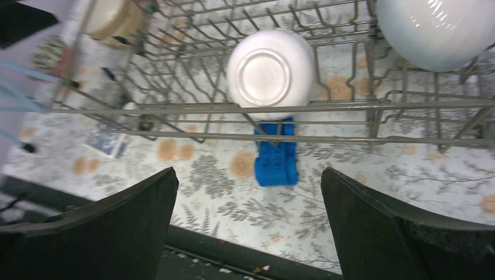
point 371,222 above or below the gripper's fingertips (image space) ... below
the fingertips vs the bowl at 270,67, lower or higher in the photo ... lower
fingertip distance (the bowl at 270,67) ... 15 cm
